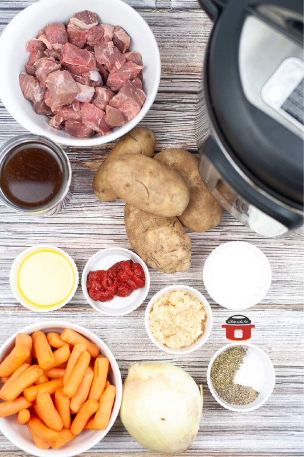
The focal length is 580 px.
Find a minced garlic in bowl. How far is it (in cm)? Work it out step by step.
Position in the image: (177, 319)
Endpoints: (166, 346), (188, 292)
Size in the image = sqrt((188 - 166)^2 + (346 - 292)^2) = 58 px
Actual size ≈ 6.8 cm
Distance = focal length * actual size / size in the image = 580 * 6.8 / 58 = 68.0 cm
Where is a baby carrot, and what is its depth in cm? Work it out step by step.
Position in the image: (82, 391)
Endpoints: (73, 412), (91, 368)
Size in the image = sqrt((91 - 73)^2 + (412 - 368)^2) = 48 px
Actual size ≈ 5.3 cm
Distance = focal length * actual size / size in the image = 580 * 5.3 / 48 = 64.0 cm
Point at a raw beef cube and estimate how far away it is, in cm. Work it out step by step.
Position in the image: (61, 88)
Endpoints: (58, 70), (64, 104)
Size in the image = sqrt((64 - 58)^2 + (104 - 70)^2) = 35 px
Actual size ≈ 3.7 cm
Distance = focal length * actual size / size in the image = 580 * 3.7 / 35 = 61.3 cm
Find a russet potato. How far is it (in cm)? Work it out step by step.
Position in the image: (199, 193)
Endpoints: (173, 147), (209, 229)
Size in the image = sqrt((209 - 173)^2 + (229 - 147)^2) = 90 px
Actual size ≈ 10.2 cm
Distance = focal length * actual size / size in the image = 580 * 10.2 / 90 = 65.7 cm
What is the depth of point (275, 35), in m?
0.484
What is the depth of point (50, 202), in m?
0.650
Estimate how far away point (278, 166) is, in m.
0.489
